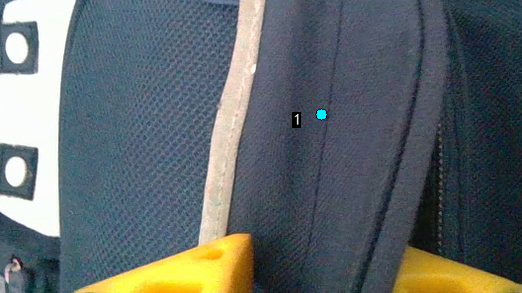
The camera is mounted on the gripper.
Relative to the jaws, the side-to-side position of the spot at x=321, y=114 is 0.4 cm to the right.
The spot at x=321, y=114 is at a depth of 8.9 cm.
